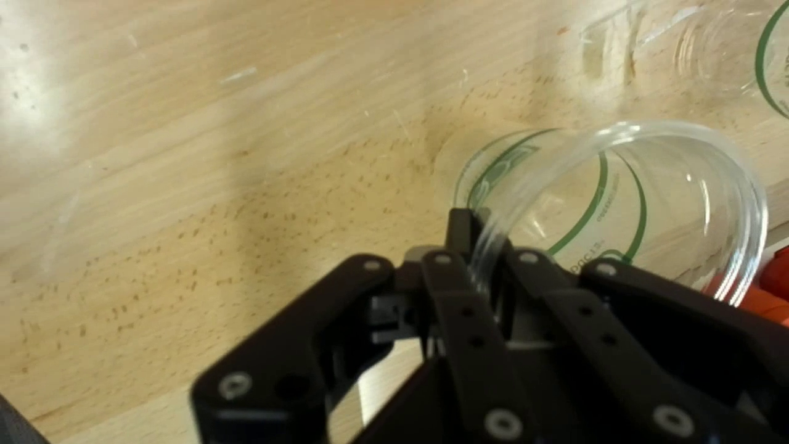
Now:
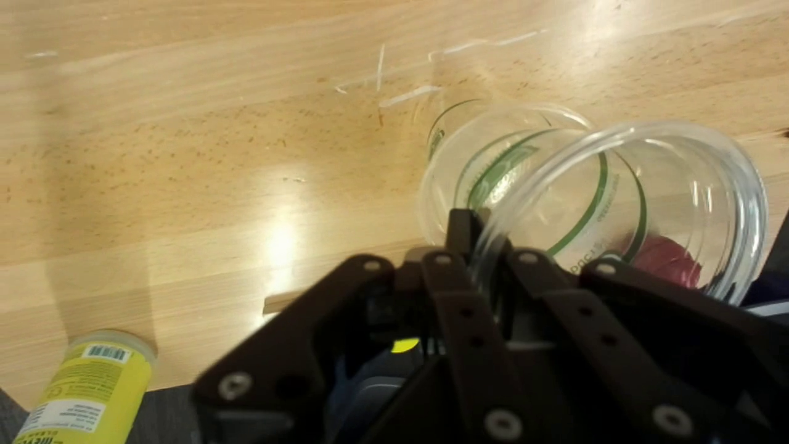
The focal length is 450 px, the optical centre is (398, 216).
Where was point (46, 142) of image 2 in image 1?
[241, 195]
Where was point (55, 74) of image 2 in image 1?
[253, 98]
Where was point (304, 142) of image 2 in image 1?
[544, 121]
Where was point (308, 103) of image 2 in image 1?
[547, 66]
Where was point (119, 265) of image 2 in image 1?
hidden
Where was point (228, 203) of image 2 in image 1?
hidden
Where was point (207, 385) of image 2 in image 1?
on the gripper
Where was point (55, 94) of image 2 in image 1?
[252, 125]
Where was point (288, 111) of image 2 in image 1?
[524, 82]
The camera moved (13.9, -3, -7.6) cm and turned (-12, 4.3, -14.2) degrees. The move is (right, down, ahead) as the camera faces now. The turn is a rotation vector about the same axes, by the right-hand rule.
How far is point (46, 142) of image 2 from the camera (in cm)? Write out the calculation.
In image 1: (241, 195)
Lens distortion: small
With the camera's turn undone = (241, 195) rotated by (12, -4.3, 14.2) degrees = (218, 51)
Shift in x = 218 - 46 = 172 px
Pixels from centre = 218 - 398 = -180 px
Depth = (focal length * move right - pixels from centre * move ahead) / shift = (450 * 13.9 - (-180) * (-7.6)) / 172 = (6255 - 1368) / 172 = 4887 / 172 = 28.4 cm
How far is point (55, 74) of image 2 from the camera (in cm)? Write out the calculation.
In image 1: (253, 98)
Lens distortion: small
With the camera's turn undone = (253, 98) rotated by (12, -4.3, 14.2) degrees = (250, -56)
Shift in x = 250 - 55 = 195 px
Pixels from centre = 250 - 398 = -148 px
Depth = (focal length * move right - pixels from centre * move ahead) / shift = (450 * 13.9 - (-148) * (-7.6)) / 195 = (6255 - 1124.8) / 195 = 5130.2 / 195 = 26.3 cm
